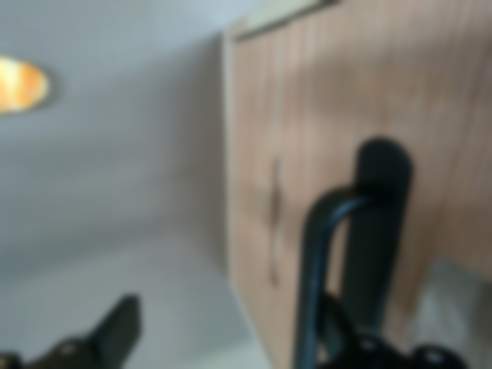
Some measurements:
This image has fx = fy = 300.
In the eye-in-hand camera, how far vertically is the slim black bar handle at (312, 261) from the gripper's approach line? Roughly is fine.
Up by 3 cm

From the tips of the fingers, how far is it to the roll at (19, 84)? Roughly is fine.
26 cm

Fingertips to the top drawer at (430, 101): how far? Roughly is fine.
13 cm

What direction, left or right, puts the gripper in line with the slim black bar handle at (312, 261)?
Right

